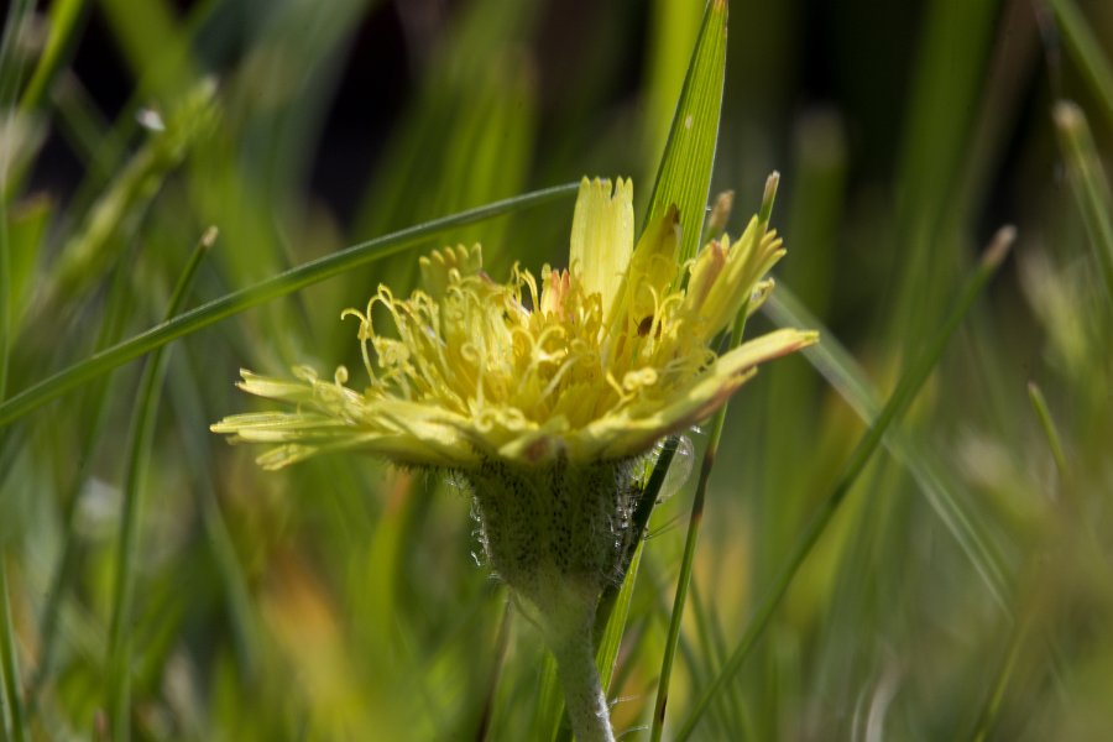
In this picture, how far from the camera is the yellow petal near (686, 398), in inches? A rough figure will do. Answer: 3in
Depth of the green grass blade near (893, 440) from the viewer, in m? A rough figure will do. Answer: 0.11m
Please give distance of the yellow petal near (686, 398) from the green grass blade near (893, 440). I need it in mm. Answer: 33mm
